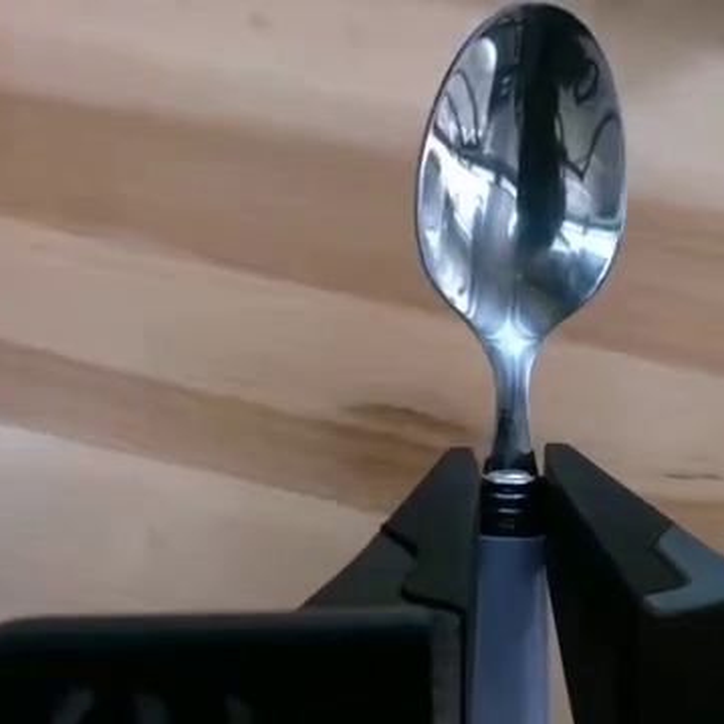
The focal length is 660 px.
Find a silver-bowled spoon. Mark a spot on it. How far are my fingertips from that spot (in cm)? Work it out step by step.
Where the fingertips would meet: pixel (509, 474), depth ≈ 10.9 cm
Silver-bowled spoon: pixel (521, 180), depth ≈ 10.3 cm
Forward = object depth − fingertip depth = 10.3 − 10.9 = -0.6 cm
Right of the fingertips ≈ 0.1 cm
Down from the fingertips ≈ -4.7 cm
Straight-line distance = √(forward² + right² + down²) = √((-0.6)² + 0.1² + (-4.7)²) = 4.7 cm
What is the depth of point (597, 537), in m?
0.07
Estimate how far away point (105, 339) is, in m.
0.15
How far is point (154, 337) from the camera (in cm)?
14.9
